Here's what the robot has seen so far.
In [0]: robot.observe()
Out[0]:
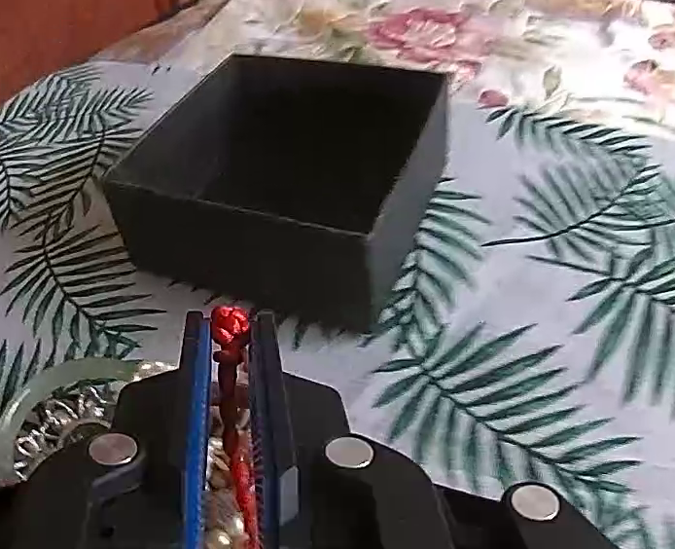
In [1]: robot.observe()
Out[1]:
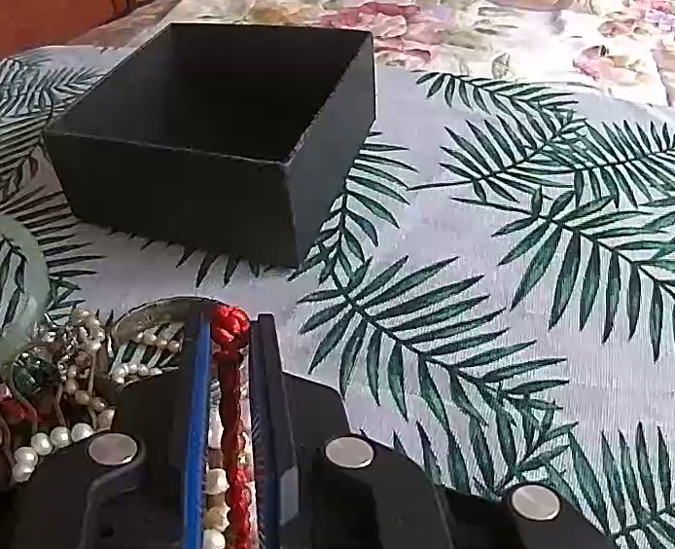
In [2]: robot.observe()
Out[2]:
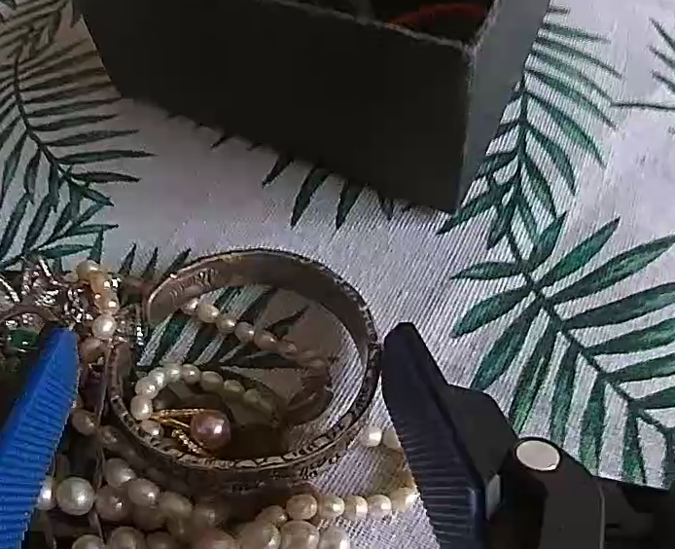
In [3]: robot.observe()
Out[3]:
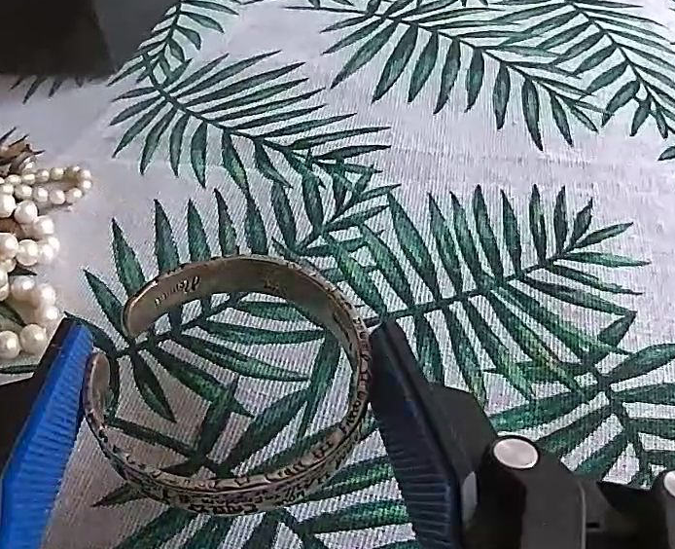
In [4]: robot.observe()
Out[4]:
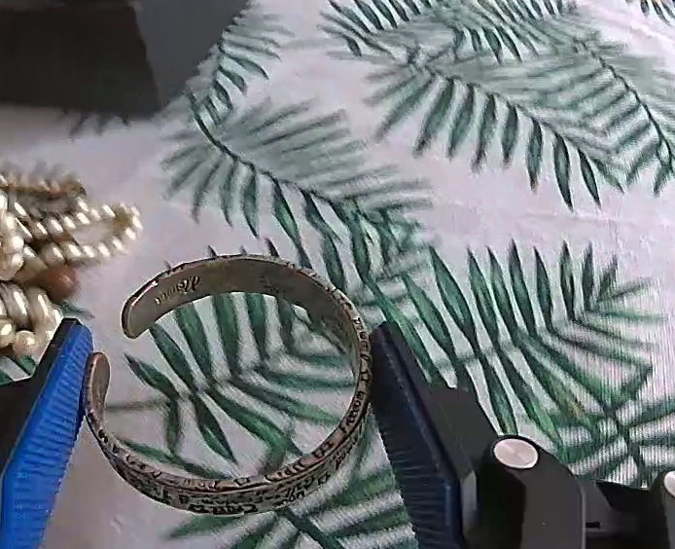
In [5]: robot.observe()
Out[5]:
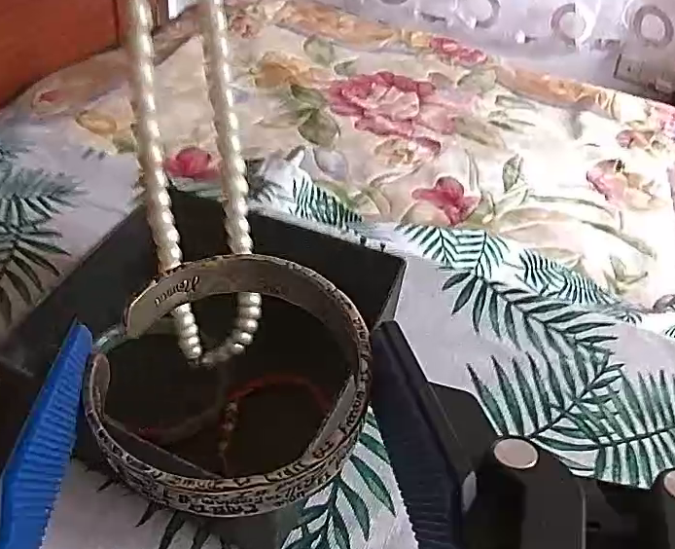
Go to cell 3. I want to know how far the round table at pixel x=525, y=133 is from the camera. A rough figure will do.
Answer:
Roughly 0.20 m.
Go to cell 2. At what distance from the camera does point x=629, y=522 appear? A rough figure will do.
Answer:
0.08 m, roughly.
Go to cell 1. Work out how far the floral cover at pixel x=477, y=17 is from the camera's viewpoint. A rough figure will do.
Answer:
Roughly 1.14 m from the viewpoint.
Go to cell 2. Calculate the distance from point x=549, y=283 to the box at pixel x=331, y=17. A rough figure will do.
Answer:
About 0.09 m, straight-line.
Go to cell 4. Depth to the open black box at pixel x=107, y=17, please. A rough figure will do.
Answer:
0.21 m, roughly.
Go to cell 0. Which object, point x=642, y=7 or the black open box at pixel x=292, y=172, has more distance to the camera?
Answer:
That would be point x=642, y=7.
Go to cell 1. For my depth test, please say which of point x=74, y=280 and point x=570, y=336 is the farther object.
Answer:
It's point x=74, y=280.
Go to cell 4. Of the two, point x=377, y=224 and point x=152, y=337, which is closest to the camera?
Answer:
Point x=152, y=337, it seems.
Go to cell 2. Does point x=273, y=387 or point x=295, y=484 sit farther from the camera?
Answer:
Point x=273, y=387.
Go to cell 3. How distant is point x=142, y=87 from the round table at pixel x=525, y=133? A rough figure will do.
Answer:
That's roughly 0.15 m.
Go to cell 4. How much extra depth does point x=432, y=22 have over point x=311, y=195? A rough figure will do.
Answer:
About 0.08 m.
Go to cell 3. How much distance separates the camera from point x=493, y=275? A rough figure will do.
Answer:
0.16 m, roughly.
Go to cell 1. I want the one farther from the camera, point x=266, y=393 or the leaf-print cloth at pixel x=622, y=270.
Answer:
The leaf-print cloth at pixel x=622, y=270 lies farther out.
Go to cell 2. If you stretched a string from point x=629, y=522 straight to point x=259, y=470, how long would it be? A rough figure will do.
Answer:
Around 0.07 m.
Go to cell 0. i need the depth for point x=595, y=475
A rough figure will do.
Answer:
Depth: 0.20 m.
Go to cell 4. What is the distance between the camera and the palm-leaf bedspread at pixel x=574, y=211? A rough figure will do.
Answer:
0.21 m, roughly.
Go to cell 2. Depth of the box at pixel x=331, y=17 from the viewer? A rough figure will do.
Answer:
That's 0.12 m.
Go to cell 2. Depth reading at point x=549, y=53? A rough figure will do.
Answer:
0.19 m from the camera.
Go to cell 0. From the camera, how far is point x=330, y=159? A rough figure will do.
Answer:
Maybe 0.33 m.
